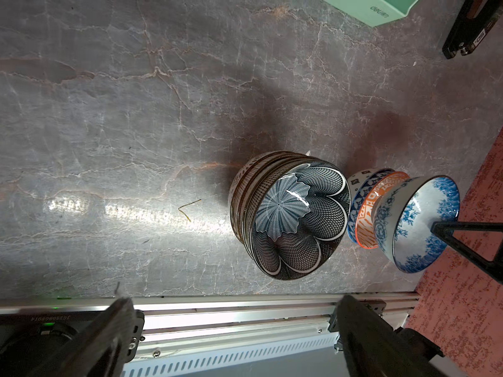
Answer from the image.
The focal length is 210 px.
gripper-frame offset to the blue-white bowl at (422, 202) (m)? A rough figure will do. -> right: 0.25, down: 0.05, forward: 0.18
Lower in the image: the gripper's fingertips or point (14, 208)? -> the gripper's fingertips
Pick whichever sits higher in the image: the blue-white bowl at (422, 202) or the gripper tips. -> the blue-white bowl at (422, 202)
